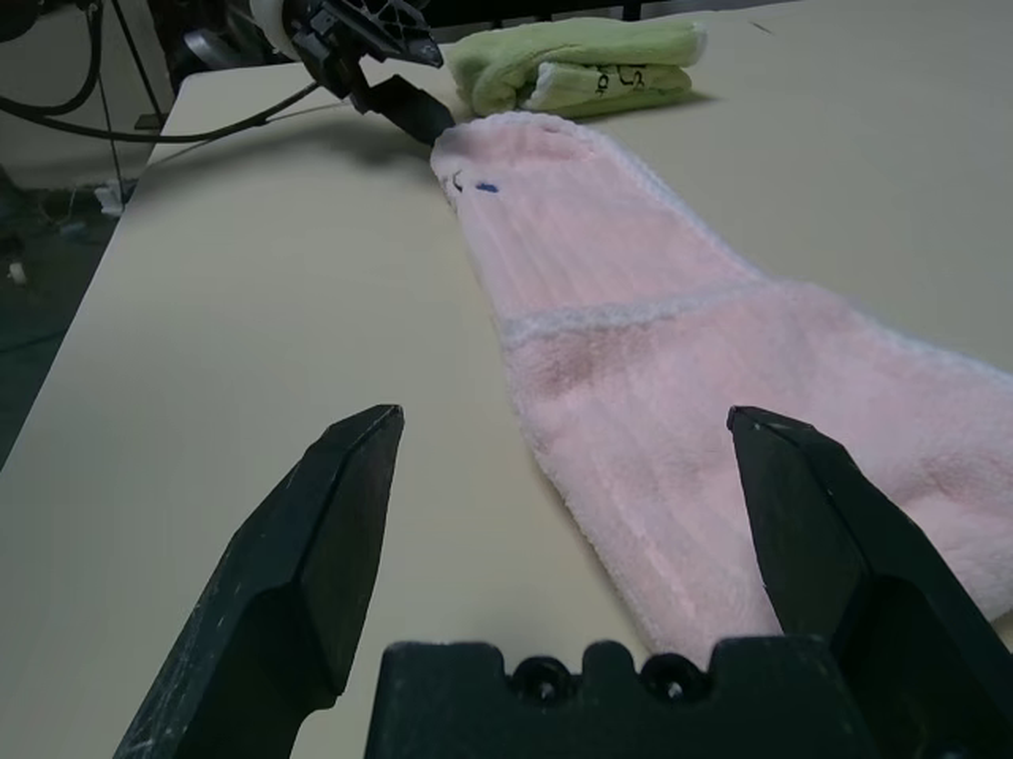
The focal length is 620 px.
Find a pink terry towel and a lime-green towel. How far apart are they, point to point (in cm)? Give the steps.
Pink terry towel: at (638, 328), depth ≈ 22.7 cm
Lime-green towel: at (578, 67), depth ≈ 43.4 cm
Offset across the image ≈ 20.1 cm
Depth offset = 43.4 − 22.7 = 20.7 cm
Total distance = √(offset across the image² + depth offset²) = √(20.1² + 20.7²) = 28.9 cm
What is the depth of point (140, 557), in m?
0.181
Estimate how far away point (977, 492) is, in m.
0.173
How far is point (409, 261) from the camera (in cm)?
30.9
